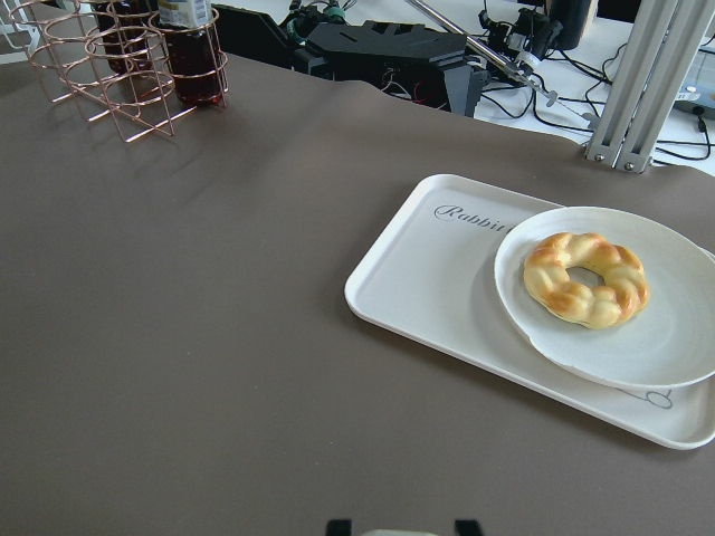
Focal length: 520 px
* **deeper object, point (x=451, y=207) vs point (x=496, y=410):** point (x=451, y=207)
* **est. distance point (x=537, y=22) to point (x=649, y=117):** 0.430 meters
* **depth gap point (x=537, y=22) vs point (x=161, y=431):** 0.492 meters
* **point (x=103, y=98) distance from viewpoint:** 0.731 meters
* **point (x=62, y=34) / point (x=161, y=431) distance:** 0.821 meters
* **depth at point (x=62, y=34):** 0.896 meters
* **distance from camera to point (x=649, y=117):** 0.538 meters
